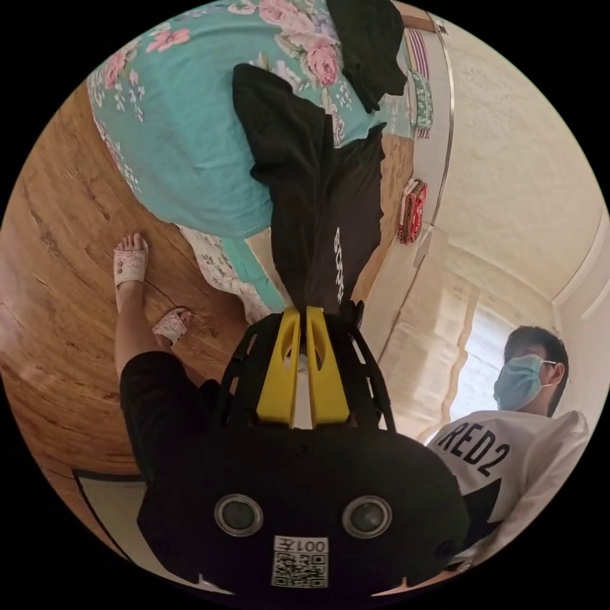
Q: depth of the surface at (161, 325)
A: 682 millimeters
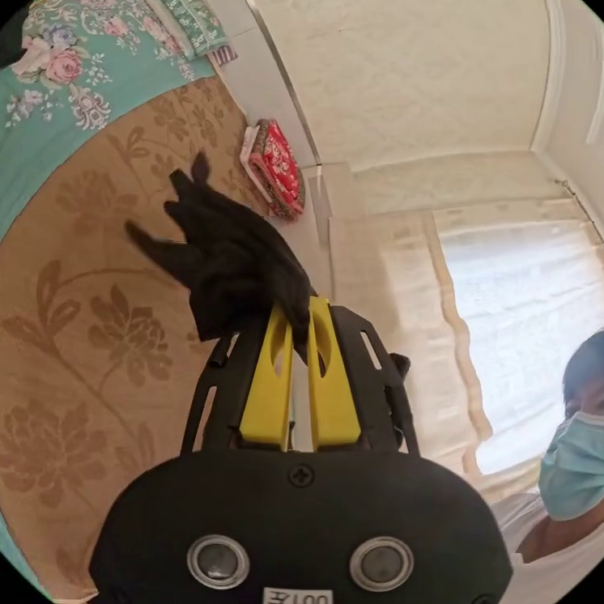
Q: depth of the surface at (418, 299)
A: 1083 millimeters
